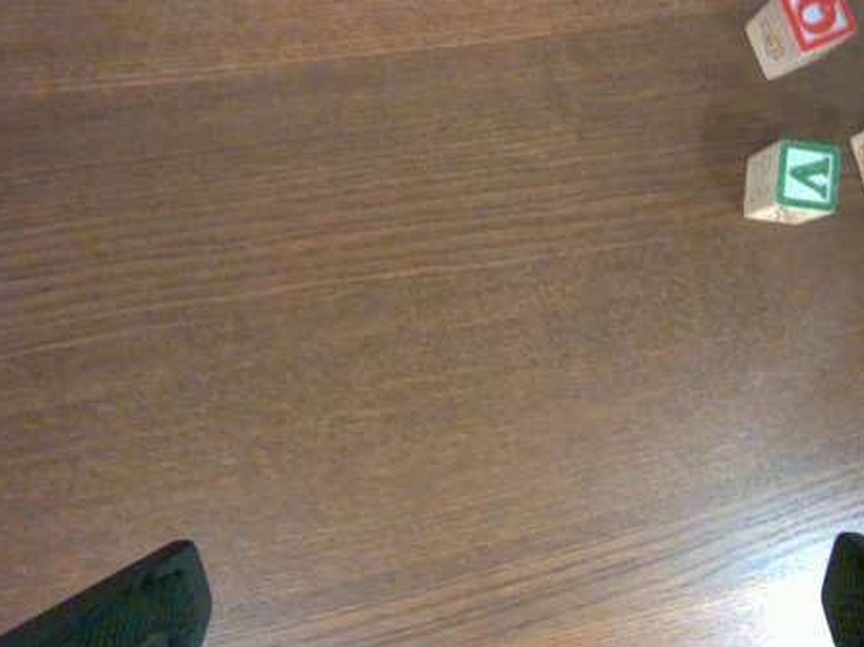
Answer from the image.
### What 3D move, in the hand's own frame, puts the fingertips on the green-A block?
Right: 131 millimeters / up: 23 millimeters / forward: 221 millimeters

